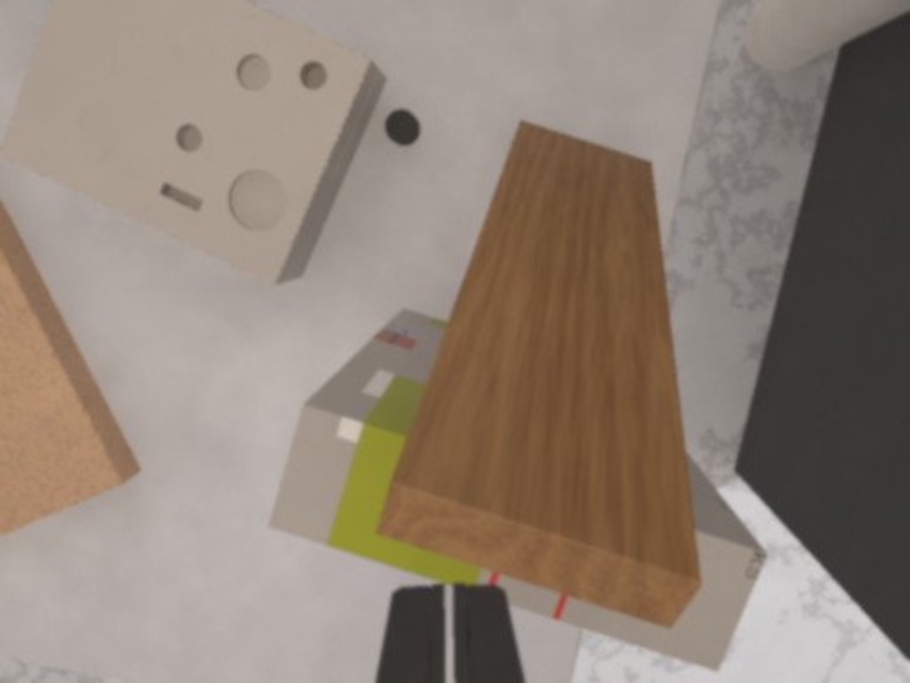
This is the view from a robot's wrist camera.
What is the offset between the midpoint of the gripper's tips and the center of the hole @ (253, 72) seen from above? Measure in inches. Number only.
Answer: 5
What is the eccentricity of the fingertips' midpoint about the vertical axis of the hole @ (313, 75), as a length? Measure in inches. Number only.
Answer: 5
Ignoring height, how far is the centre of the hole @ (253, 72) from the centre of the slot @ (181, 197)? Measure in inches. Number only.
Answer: 2
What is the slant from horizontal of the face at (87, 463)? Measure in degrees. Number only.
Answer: 0
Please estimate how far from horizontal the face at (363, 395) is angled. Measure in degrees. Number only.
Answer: 90
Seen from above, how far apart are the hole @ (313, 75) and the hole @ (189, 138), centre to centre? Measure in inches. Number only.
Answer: 2
